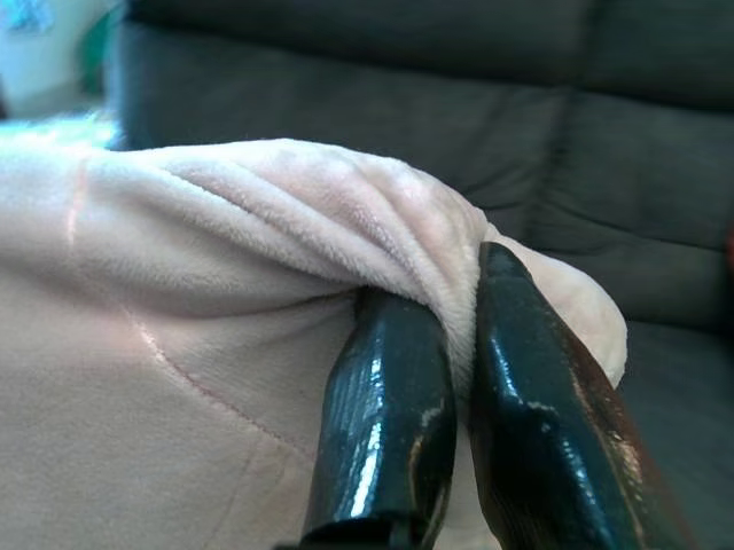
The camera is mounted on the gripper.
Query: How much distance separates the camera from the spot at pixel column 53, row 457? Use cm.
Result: 8.7 centimetres
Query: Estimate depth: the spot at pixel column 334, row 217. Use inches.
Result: 3.0 inches
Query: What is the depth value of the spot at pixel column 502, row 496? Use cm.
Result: 6.1 centimetres
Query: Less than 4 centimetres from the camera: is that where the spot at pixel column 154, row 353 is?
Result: No
